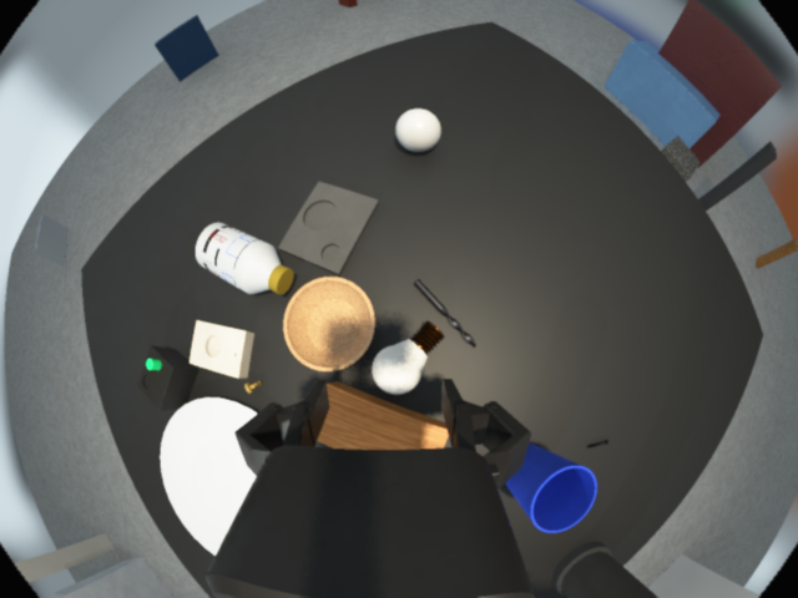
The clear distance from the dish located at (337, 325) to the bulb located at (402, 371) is 0.012 meters.
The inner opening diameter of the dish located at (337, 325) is 0.091 meters.
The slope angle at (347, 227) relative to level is 0 degrees.
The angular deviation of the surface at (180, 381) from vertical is 0 degrees.
